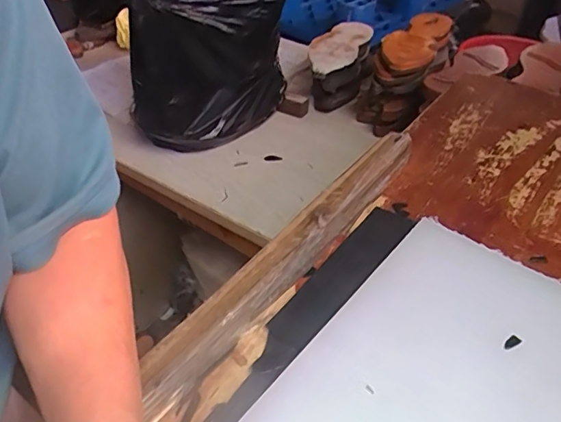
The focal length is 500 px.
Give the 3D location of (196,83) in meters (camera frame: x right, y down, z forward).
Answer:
(-0.142, -0.215, 0.835)

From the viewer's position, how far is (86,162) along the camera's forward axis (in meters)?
0.34

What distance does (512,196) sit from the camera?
56.9 centimetres

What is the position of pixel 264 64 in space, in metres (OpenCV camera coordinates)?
(-0.031, -0.279, 0.943)

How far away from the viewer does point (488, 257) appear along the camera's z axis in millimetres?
455

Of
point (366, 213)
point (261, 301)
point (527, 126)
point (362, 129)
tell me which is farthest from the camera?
point (362, 129)

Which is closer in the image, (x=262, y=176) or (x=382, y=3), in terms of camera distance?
(x=262, y=176)

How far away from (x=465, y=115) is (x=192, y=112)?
1.449 ft

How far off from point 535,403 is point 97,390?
296 mm

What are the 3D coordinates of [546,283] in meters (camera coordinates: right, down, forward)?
(0.231, 0.063, 0.431)

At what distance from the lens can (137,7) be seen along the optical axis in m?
0.75

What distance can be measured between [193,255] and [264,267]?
3.128 ft

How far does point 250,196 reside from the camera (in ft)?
2.78

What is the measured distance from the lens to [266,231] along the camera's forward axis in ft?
2.59

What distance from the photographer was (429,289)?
16.75 inches

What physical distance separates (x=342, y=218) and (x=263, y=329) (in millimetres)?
151

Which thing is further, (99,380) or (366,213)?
(366,213)

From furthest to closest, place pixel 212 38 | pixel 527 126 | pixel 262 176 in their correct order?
pixel 262 176
pixel 212 38
pixel 527 126

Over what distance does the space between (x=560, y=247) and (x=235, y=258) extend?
34.81 inches

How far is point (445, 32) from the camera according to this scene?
1044mm

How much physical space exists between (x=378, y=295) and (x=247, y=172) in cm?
52.4

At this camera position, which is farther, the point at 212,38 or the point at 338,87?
the point at 338,87

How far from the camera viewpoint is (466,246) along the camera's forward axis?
18.38 inches
